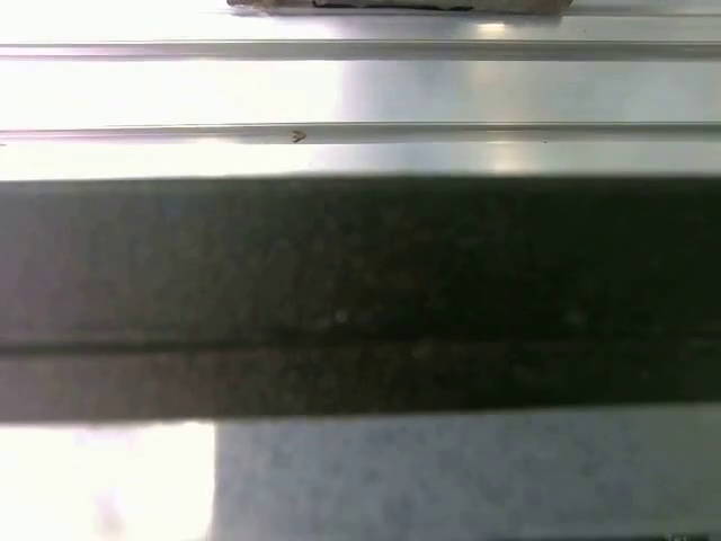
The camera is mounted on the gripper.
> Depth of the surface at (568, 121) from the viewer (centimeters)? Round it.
about 20 cm
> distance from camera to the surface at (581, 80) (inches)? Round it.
about 8 in
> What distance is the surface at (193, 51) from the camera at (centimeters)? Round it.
about 20 cm
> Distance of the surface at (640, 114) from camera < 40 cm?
yes
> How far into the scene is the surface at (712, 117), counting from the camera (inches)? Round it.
about 8 in
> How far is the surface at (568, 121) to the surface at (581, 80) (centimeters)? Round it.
about 2 cm
